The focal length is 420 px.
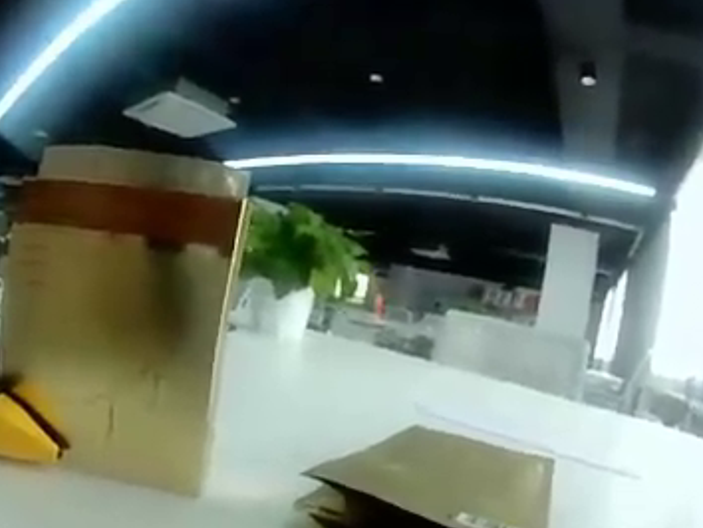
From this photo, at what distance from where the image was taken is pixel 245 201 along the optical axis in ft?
0.637

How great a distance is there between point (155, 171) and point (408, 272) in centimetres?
577.5

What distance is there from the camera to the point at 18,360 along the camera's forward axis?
166 millimetres

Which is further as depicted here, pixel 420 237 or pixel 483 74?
pixel 420 237

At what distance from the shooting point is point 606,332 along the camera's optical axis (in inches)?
185.36

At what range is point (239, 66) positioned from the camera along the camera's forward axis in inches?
133.01

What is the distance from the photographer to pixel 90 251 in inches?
6.87

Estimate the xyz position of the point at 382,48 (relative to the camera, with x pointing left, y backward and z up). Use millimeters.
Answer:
(-261, -2959, 1681)

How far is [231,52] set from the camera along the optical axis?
10.440ft

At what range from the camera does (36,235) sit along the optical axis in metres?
0.169

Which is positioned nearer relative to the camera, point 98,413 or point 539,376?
point 98,413

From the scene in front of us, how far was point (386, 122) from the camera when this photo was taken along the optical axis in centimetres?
405.6

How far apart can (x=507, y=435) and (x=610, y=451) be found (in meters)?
0.174

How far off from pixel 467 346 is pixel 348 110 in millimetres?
3257

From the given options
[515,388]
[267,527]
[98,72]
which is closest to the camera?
[267,527]

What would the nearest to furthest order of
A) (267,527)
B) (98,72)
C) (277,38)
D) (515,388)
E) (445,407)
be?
(267,527)
(445,407)
(515,388)
(277,38)
(98,72)

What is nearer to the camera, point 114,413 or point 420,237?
point 114,413

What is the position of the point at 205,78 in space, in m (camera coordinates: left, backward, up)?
(1.295, -3.562, 1.819)

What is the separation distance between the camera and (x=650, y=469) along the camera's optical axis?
389mm

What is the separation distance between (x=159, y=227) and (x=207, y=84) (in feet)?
13.433

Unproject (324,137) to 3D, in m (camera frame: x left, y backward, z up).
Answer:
(0.271, -4.561, 1.414)

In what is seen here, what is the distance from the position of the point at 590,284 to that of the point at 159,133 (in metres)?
5.606

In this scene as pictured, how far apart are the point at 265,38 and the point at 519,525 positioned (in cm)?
352.0
